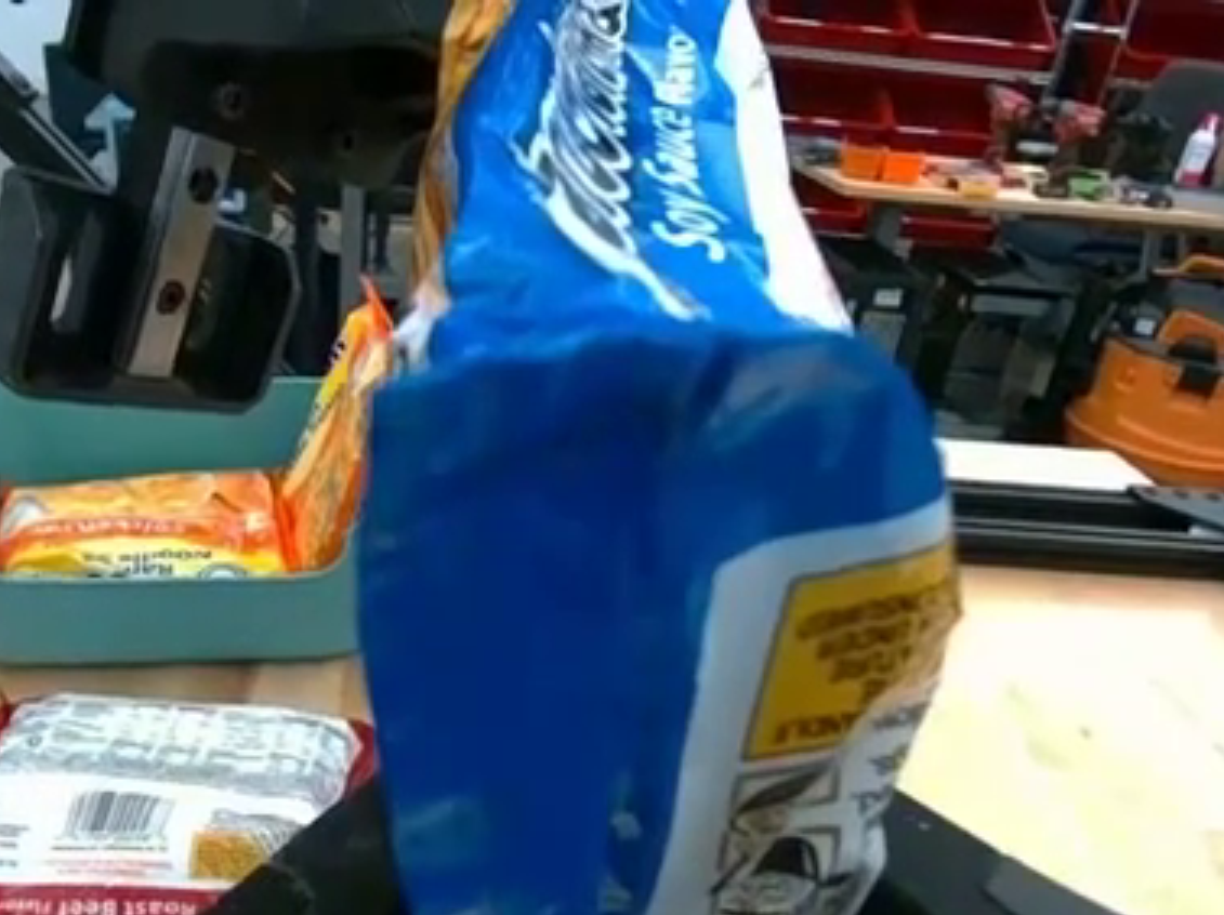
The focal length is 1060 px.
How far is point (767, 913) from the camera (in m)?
0.068
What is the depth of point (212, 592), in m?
0.418
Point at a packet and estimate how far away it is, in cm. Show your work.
Pixel: (654, 540)
Opposite edges: (362, 582), (956, 582)
Apparent span = 956 - 362 = 594 px
Real span ~ 3.2 cm
Depth = focal length * real span / apparent span = 1060 * 3.2 / 594 = 5.7 cm
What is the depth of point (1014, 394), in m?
2.827
